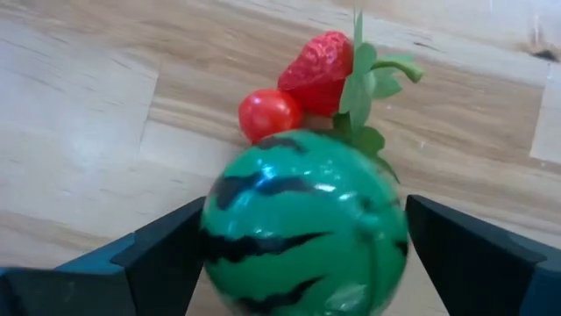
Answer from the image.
If the photo is cropped starting at the upper edge, would the green ball be removed before the strawberry located at column 312, row 78?
Answer:
no
Trimming the picture strip by strip from its top, does the small red tomato located at column 269, row 111 survive longer than the green ball?
Answer:
no
If the camera fired its flash, would the green ball catch less of that light than the small red tomato located at column 269, row 111?
Answer:
no
